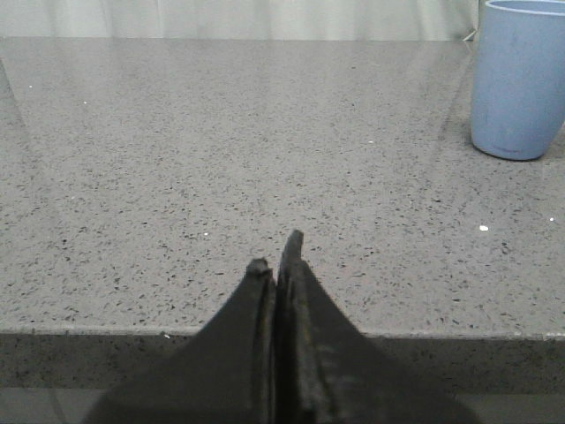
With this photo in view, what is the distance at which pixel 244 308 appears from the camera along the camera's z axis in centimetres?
9.0

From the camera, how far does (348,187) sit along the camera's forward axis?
296 millimetres

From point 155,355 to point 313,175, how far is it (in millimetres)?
168

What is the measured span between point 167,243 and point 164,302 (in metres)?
0.05

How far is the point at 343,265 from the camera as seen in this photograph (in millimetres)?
225

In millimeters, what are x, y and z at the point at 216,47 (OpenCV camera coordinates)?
(-107, -233, 698)

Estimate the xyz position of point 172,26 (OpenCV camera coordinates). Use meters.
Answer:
(-0.188, -0.280, 0.739)

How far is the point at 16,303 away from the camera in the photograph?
20.1cm

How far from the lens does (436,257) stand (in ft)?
0.76

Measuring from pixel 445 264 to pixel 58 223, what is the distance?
0.723 ft

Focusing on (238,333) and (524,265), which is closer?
(238,333)

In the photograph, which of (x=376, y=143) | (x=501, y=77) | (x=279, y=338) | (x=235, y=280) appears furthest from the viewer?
(x=376, y=143)

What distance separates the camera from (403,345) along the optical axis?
0.18m

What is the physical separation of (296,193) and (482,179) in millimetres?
133

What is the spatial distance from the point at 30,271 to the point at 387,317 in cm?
17.7

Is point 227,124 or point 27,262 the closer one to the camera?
point 27,262

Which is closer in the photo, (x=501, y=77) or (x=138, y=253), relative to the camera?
(x=138, y=253)

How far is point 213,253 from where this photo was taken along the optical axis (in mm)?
233

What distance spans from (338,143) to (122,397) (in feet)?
1.05

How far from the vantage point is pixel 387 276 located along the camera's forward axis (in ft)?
0.71

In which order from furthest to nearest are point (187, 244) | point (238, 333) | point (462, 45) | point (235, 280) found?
1. point (462, 45)
2. point (187, 244)
3. point (235, 280)
4. point (238, 333)

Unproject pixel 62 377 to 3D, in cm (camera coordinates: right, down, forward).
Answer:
(-9.9, 8.3, 19.6)

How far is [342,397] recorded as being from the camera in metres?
0.06
